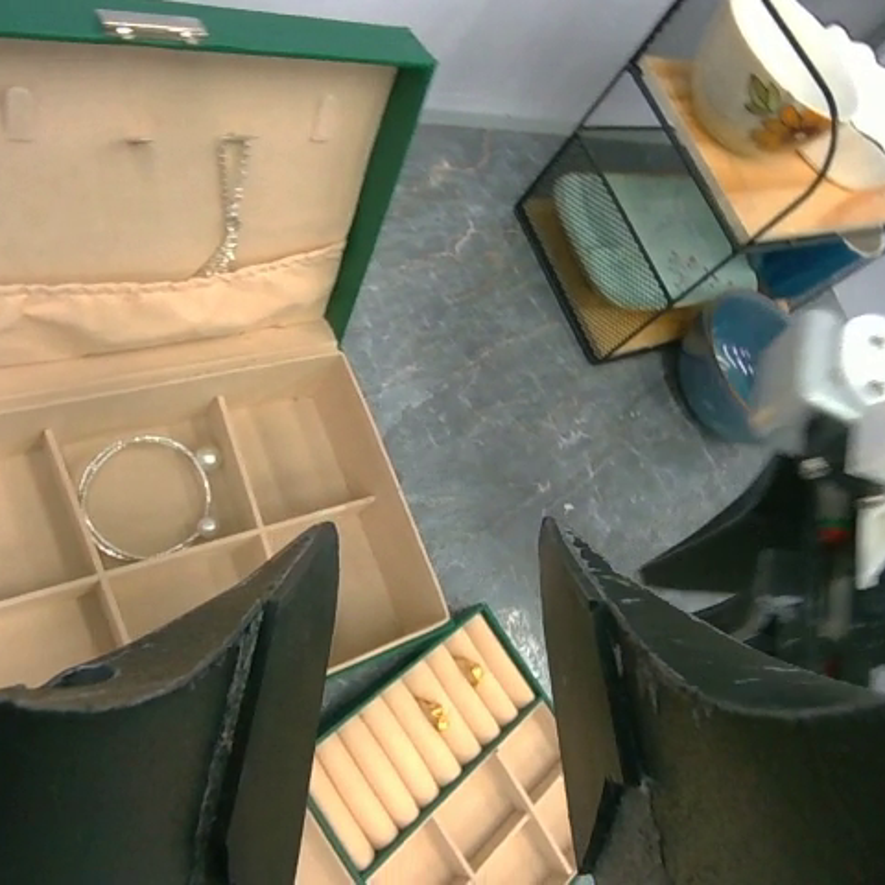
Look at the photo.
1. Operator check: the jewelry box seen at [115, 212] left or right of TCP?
Left.
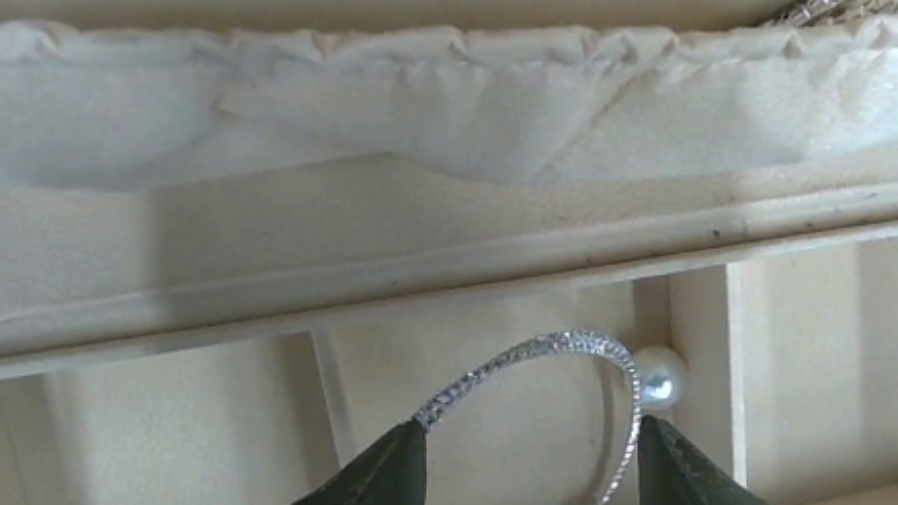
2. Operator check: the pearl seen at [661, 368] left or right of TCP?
Right.
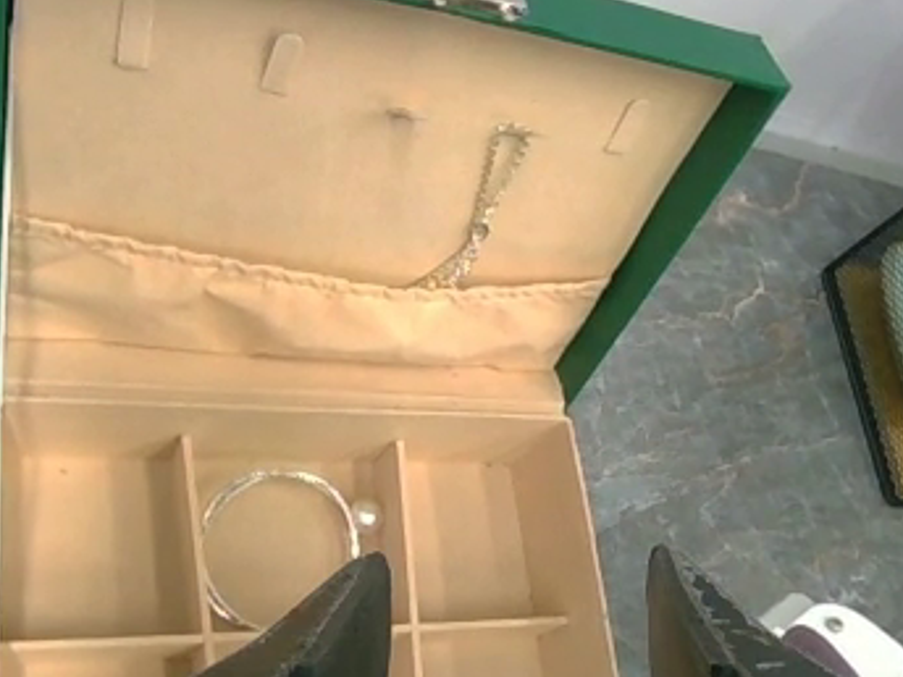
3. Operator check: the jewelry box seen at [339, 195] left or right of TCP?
Left.
